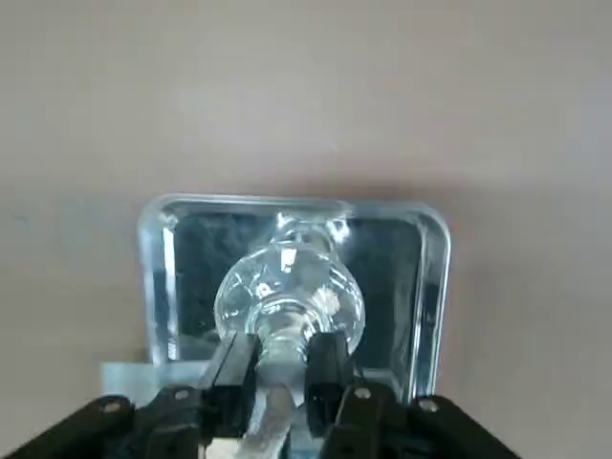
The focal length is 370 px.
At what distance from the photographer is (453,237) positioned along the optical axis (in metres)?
0.256

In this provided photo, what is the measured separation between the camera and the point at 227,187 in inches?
10.20

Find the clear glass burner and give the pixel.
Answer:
(287, 287)

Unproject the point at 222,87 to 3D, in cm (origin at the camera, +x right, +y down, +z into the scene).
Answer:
(-5.8, -9.8, 24.6)

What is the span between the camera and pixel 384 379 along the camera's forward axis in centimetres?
27.9

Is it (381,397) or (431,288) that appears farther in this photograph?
(431,288)

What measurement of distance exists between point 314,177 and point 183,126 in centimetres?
9.6

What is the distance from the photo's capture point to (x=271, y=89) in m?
0.244

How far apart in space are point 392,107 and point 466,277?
0.422 feet

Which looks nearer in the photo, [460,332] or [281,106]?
[281,106]

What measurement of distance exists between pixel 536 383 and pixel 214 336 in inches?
9.60

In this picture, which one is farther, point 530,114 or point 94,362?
point 94,362

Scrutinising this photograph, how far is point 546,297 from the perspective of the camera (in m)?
0.260

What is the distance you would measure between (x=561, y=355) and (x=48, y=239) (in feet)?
1.277

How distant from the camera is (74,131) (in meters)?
0.258

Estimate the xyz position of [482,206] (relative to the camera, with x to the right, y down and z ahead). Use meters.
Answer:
(0.118, -0.019, 0.250)

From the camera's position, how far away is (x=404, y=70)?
0.777ft

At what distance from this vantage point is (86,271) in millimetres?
278
